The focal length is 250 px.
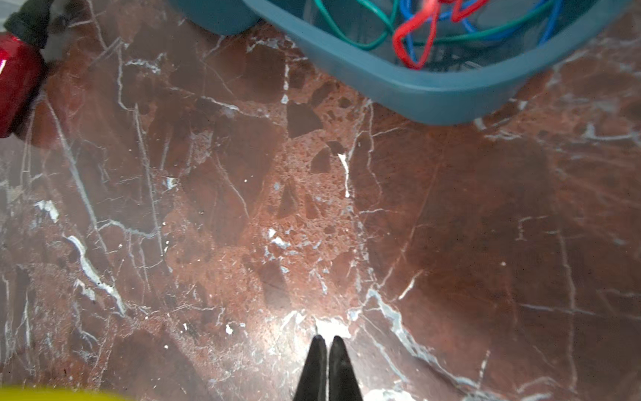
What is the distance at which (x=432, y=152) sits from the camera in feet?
0.46

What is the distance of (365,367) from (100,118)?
32.9 centimetres

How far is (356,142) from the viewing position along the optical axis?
0.521 ft

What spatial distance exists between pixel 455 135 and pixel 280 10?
105 millimetres

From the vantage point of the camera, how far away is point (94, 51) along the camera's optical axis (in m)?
0.28

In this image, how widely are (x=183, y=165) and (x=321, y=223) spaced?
0.437 ft

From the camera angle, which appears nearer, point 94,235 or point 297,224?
point 297,224

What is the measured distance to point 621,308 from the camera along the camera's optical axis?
10.7cm

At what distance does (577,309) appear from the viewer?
0.11 metres

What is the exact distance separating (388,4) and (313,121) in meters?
0.08

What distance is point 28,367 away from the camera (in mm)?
272

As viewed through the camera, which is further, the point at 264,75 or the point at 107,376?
the point at 107,376

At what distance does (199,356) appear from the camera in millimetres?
189

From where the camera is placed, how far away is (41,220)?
290 mm

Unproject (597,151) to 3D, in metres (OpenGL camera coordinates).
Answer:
(0.129, 0.021, -0.115)

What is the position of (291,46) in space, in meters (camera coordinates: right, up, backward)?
(-0.021, 0.104, -0.184)

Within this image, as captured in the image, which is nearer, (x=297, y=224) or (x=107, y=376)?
(x=297, y=224)

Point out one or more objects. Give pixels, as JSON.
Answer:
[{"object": "red spray bottle", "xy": [3, 82]}]
